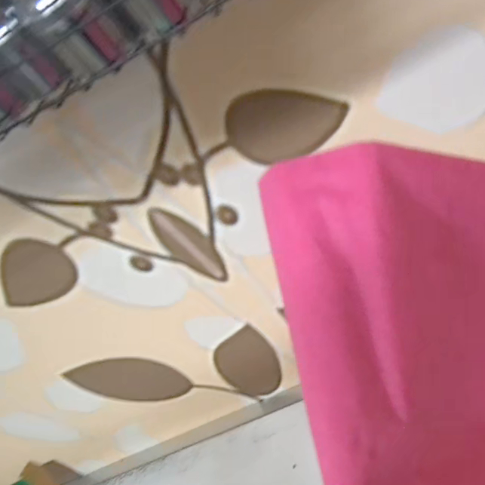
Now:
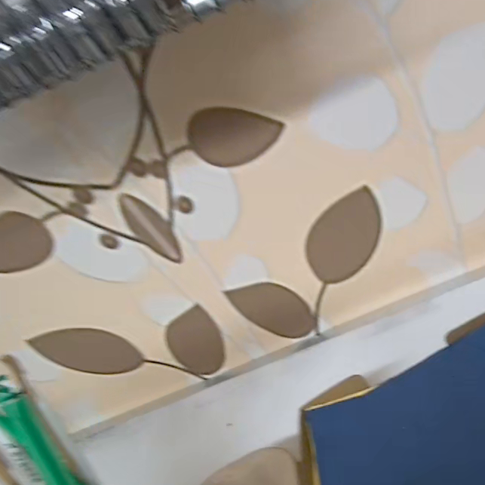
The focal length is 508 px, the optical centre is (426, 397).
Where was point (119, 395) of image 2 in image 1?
[168, 420]
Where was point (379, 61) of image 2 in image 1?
[478, 6]
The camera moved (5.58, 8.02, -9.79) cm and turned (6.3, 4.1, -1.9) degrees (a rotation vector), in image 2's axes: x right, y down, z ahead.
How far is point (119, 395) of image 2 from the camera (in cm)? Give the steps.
Same point in image 1: (168, 420)
Lens distortion: small
With the camera's turn undone = (168, 420) rotated by (-6.3, -4.1, 1.9) degrees = (116, 469)
Shift in y = 469 − 395 = 74 px
Pixels from centre = 469 − 397 = 72 px
Depth = (focal length × move down − pixels from centre × move ahead) / shift = (508 × 8.02 − 72 × (-9.79)) / 74 = (4074.16 − (-704.88)) / 74 = 4779.04 / 74 = 64.6 cm
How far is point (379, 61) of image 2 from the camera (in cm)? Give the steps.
Same point in image 1: (478, 6)
Lens distortion: small, but non-square pixels can throw off triangulation
Depth ≈ 43.1 cm
